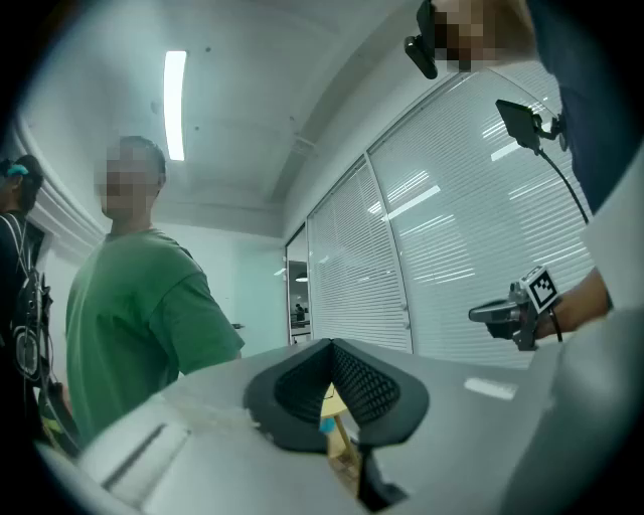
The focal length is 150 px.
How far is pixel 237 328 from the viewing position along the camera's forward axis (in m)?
1.81

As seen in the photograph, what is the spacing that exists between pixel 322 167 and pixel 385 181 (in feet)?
3.35

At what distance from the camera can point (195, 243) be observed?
1.88 metres

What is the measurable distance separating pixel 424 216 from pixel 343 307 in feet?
2.84

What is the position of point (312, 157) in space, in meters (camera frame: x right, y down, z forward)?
(-0.192, -1.457, 1.916)

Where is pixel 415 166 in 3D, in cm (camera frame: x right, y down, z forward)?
(51.8, -54.3, 72.7)

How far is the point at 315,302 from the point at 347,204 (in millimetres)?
1007

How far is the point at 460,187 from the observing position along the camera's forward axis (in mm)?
533

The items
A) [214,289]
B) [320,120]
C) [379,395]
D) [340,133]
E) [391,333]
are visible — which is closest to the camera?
[379,395]

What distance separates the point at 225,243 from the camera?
2.13m

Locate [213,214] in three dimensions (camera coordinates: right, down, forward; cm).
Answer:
(-189.8, -75.9, 217.3)

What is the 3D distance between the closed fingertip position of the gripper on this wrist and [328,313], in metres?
1.31

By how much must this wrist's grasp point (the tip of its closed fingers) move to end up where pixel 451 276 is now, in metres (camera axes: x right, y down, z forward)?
(0.557, 0.022, 0.459)

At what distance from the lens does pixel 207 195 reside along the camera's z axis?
2204 mm

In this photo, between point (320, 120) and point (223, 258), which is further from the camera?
point (223, 258)

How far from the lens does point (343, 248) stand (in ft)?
4.12

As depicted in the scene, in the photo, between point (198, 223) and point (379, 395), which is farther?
point (198, 223)

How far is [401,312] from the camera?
0.75 m

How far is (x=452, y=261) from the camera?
22.44 inches

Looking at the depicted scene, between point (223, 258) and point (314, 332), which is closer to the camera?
point (314, 332)

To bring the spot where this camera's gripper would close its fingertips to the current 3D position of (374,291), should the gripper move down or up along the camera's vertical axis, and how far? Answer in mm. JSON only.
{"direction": "down", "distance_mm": 152}

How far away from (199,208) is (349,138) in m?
2.54

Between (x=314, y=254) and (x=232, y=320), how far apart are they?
4.855ft

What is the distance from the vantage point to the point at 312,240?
174.2cm

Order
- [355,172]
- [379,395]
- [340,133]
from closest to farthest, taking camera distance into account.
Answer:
1. [379,395]
2. [355,172]
3. [340,133]

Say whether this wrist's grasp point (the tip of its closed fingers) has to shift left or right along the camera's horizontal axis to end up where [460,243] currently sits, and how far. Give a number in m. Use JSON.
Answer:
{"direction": "right", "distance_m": 0.589}

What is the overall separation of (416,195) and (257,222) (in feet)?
8.25
